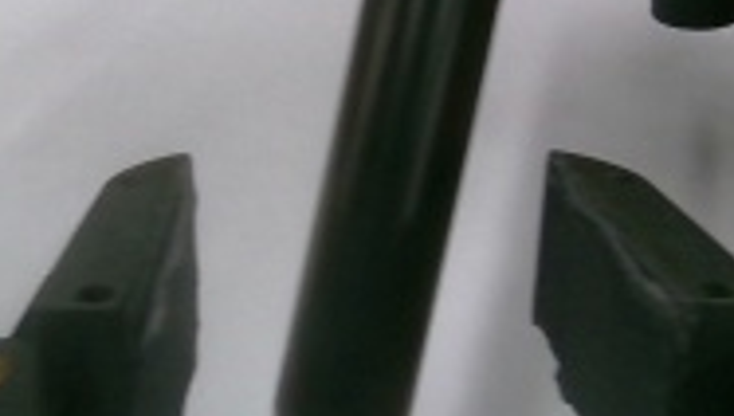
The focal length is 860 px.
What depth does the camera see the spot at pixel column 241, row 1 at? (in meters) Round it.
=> About 0.36 meters.
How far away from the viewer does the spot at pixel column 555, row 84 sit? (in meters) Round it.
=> About 0.34 meters.
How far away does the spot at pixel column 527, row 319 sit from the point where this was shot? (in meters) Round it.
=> About 0.24 meters.
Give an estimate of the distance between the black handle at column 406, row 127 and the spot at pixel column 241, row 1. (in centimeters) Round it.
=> About 28 centimeters.
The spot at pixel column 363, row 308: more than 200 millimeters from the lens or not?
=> Nope.
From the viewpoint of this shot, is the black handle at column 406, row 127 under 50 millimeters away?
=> Nope.
